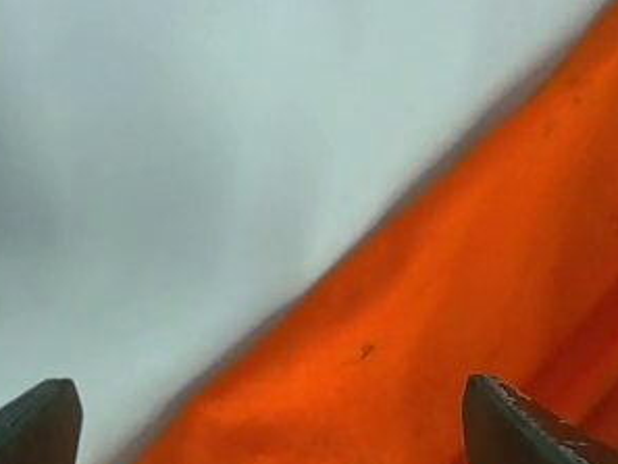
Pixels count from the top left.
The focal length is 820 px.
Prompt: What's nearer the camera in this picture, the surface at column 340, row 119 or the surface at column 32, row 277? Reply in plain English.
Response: The surface at column 32, row 277 is nearer the lens.

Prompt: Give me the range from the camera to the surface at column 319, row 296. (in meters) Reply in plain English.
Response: The camera is 0.208 metres from the surface at column 319, row 296.

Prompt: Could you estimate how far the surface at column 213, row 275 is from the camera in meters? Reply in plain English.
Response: Roughly 0.191 metres from the viewpoint.

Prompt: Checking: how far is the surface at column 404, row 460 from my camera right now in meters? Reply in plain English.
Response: Maybe 0.226 metres.

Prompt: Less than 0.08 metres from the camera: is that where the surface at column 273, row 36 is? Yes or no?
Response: No.

